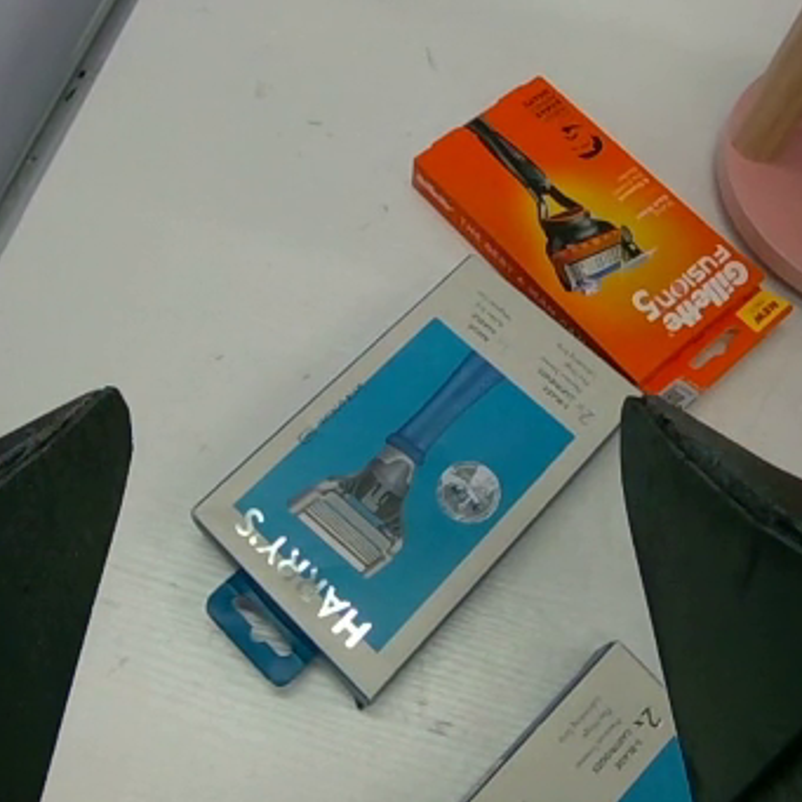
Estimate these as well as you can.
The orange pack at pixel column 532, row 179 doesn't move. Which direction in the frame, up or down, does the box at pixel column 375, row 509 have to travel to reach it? Up
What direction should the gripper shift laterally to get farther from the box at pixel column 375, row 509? Right
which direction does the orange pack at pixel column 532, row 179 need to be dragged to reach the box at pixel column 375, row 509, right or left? Left
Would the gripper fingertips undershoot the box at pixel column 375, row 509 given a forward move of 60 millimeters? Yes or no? Yes
